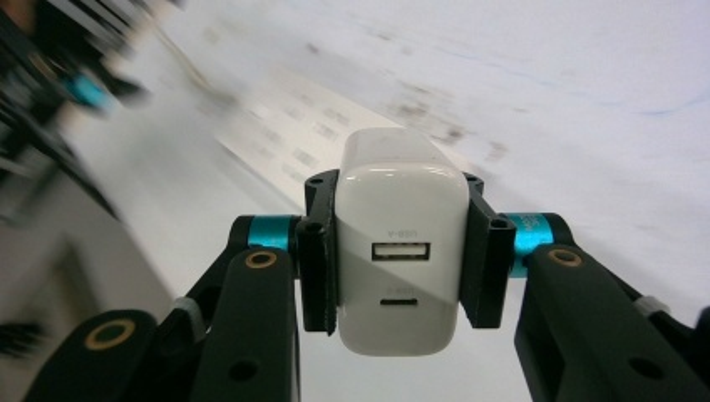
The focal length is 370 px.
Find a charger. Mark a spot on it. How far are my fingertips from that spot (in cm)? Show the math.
Where the fingertips would meet: pixel (383, 221), depth ≈ 11.2 cm
Charger: pixel (402, 188), depth ≈ 8.4 cm
Ahead = object depth - fingertip depth = 8.4 - 11.2 = -2.8 cm
Right of the fingertips ≈ 0.2 cm
Down from the fingertips ≈ -0.9 cm
Distance = √(ahead² + right² + down²) = √((-2.8)² + 0.2² + (-0.9)²) = 2.9 cm
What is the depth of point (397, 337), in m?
0.10
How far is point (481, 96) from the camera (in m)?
0.26
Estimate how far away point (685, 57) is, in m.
0.22
